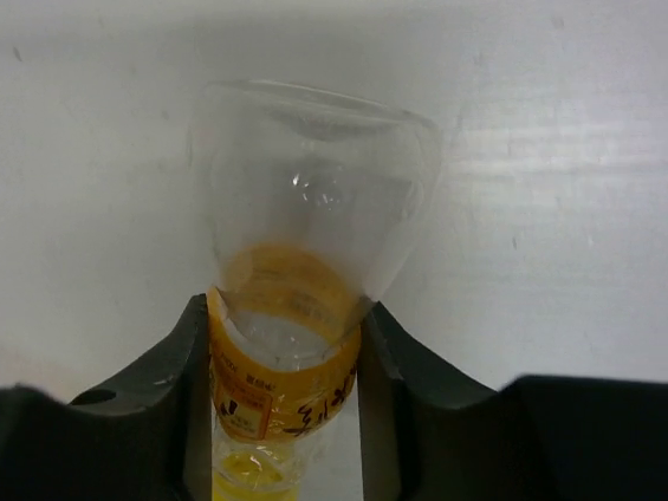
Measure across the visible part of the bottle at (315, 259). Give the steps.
Real size ≈ 14.5 cm
Edge pixels: (315, 89), (315, 459)
Size in pixels = 459 − 89 = 370 px
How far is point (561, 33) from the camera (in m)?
0.141
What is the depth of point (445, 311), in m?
0.166
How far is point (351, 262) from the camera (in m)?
0.169
